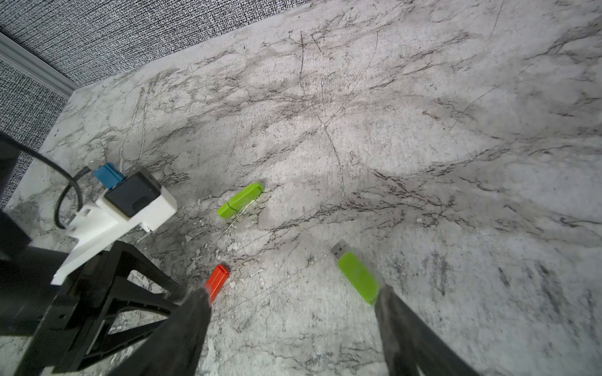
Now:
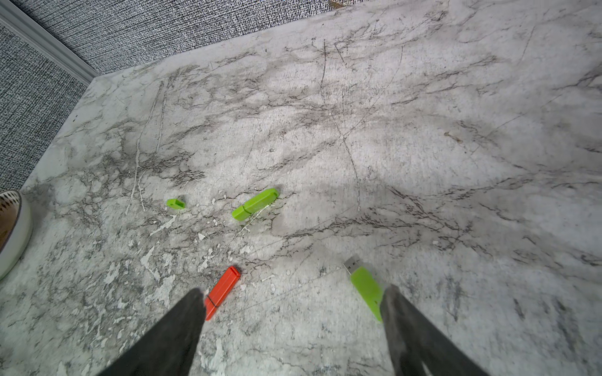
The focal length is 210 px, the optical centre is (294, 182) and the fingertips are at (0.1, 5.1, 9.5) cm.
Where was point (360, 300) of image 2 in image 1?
[348, 285]
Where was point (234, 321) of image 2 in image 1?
[224, 319]
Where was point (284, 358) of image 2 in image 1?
[276, 351]
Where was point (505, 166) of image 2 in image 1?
[483, 139]
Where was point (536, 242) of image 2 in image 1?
[516, 210]
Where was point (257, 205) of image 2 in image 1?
[242, 200]
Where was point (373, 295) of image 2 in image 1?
[361, 278]
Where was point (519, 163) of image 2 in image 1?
[495, 134]
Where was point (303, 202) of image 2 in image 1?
[288, 194]
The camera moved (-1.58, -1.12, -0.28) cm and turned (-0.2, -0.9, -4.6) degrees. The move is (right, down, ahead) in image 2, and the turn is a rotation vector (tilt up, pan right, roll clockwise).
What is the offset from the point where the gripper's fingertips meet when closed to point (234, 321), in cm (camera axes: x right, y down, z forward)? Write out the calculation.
In image 1: (224, 319)
Lens distortion: small, but non-square pixels can throw off triangulation
Estimated depth ≈ 23.0 cm
Right of the camera ≈ -6.6 cm
Down from the camera ≈ 14.1 cm
From the fingertips = (right, down, depth) - fingertips = (-6.6, 14.1, 23.0) - (0.1, 5.1, 9.5) = (-6.7, 9.0, 13.5) cm
Is that point where the fingertips would close? no
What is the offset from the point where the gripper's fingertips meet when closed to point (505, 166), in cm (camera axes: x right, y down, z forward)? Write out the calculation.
In image 1: (483, 139)
Lens distortion: small
Without the rotation = (483, 139) rotated by (0.2, 0.9, 4.6) degrees = (492, 153)
Shift in x = 492 - 505 = -13 px
Pixels from centre = 492 - 294 = 198 px
Depth = (focal length * move right - pixels from centre * move ahead) / shift = (210 * (-1.58) - 198 * (-0.28)) / (-13) = (-331.8 - (-55.44)) / (-13) = -276.36 / (-13) = 21.3 cm
Right of the camera ≈ 21.5 cm
Down from the camera ≈ -1.5 cm
From the fingertips = (right, down, depth) - fingertips = (21.5, -1.5, 21.3) - (0.1, 5.1, 9.5) = (21.4, -6.6, 11.8) cm
Is that point where the fingertips would close? no
